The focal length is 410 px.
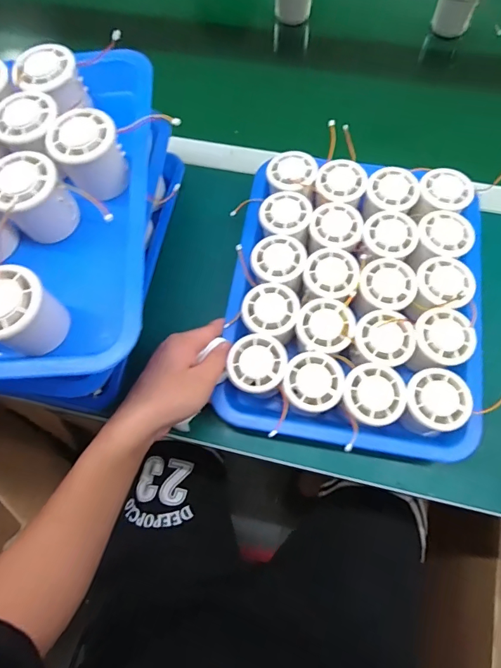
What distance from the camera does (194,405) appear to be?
37.2 cm

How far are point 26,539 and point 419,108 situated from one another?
84.6 centimetres

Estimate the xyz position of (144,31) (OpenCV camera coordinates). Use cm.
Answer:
(-30.6, -87.3, 116.9)

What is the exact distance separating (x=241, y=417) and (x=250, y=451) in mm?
47

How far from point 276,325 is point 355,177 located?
0.660ft

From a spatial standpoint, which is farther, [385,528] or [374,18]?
[374,18]

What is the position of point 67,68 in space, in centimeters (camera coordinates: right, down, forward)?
(-16.8, -24.4, 37.3)

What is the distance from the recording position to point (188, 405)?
369 mm

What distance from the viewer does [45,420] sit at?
1021 millimetres

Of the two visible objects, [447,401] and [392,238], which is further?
[392,238]

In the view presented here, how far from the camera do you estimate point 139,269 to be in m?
0.328

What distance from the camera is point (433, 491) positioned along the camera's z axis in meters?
0.414

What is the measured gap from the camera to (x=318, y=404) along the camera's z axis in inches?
15.11

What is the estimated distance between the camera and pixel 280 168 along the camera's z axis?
1.537 feet

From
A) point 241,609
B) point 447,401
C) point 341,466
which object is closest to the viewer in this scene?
point 447,401

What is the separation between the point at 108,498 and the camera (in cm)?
35.5

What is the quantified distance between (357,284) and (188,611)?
1.505ft

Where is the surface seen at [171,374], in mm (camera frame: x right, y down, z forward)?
(-69, 36, 361)

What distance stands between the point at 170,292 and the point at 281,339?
14.6cm

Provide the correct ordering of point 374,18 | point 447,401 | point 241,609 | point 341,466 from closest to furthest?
point 447,401 < point 341,466 < point 241,609 < point 374,18

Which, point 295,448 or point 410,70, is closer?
point 295,448

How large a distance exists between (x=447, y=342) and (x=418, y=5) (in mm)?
578

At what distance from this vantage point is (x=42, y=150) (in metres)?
0.344
